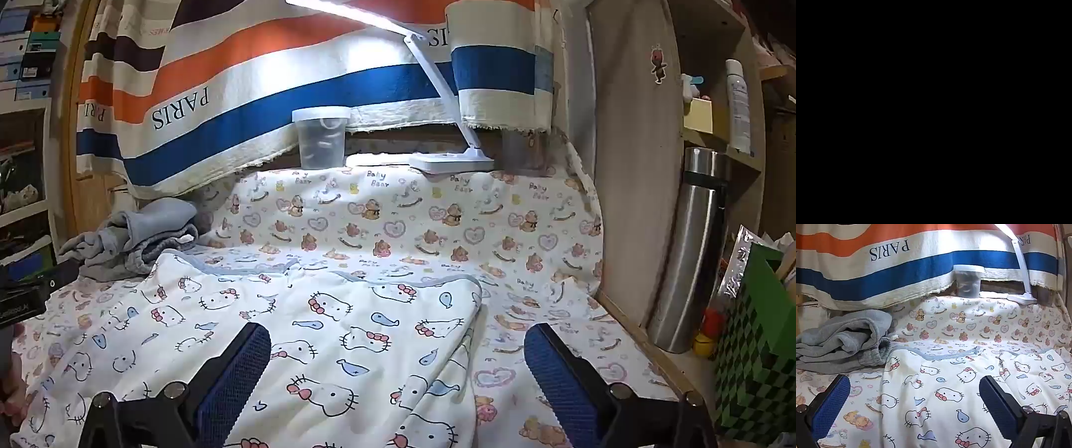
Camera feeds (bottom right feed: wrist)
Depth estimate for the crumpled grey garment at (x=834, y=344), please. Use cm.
The depth is 24.8 centimetres.

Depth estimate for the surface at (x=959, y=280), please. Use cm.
The depth is 47.4 centimetres.

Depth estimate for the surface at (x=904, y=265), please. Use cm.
The depth is 38.0 centimetres.

